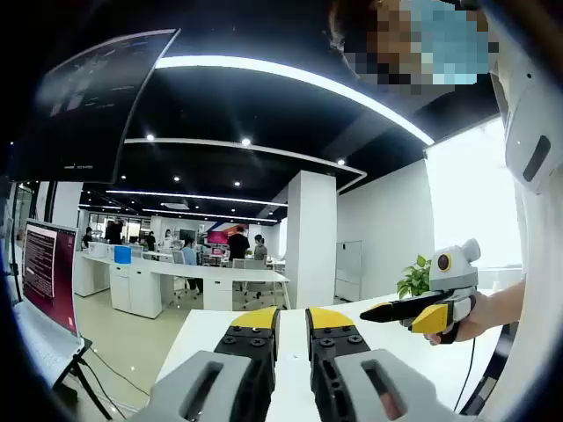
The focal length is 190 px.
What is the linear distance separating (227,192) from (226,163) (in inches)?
59.68

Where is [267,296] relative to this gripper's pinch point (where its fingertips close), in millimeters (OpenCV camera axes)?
(-461, 1523, 3602)

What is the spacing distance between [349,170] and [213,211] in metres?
4.027

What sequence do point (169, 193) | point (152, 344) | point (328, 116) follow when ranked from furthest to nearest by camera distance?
point (169, 193) → point (328, 116) → point (152, 344)

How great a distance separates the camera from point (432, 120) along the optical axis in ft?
5.514

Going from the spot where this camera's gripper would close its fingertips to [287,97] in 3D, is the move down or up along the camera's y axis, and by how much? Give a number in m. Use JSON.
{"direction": "up", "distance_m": 1.530}

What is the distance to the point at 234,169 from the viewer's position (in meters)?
3.536

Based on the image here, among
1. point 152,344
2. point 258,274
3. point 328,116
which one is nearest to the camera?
point 152,344

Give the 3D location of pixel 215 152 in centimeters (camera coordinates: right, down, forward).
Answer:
(-131.2, -123.4, 292.4)

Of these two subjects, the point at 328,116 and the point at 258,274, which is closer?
the point at 328,116

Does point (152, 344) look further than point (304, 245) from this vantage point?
No

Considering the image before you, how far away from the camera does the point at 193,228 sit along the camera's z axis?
542.1 centimetres

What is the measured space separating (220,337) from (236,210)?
487.2cm

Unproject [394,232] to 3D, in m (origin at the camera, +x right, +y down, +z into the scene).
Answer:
(1.691, 0.158, 2.666)

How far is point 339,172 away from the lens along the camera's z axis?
11.409 ft

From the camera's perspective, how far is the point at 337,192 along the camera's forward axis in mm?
4302

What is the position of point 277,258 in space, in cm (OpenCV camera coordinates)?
(-34.3, 102.4, 519.7)

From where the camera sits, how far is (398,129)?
2114 millimetres

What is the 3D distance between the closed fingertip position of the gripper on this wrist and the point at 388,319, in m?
0.172

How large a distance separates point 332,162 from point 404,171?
125.0 cm

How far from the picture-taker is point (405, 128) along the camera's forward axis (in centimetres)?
164.4

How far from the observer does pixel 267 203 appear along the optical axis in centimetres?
515.4

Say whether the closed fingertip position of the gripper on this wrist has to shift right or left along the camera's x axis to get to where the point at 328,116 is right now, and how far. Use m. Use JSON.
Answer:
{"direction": "right", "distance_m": 0.508}

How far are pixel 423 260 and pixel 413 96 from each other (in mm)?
1898

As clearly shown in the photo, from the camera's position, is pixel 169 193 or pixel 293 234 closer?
pixel 293 234

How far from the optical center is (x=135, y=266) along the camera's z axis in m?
1.926

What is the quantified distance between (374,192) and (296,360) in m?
3.256
